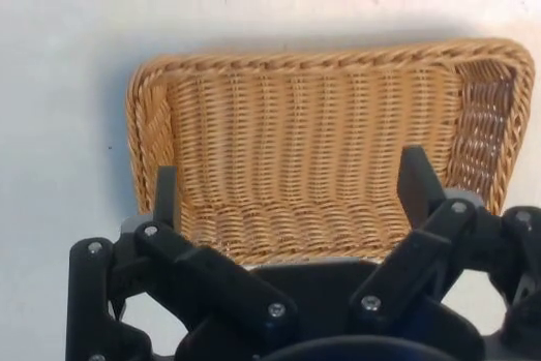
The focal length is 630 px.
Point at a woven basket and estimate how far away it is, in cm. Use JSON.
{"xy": [284, 144], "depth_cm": 53.2}
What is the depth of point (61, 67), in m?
0.494
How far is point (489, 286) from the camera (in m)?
0.672
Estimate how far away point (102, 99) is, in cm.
51.2
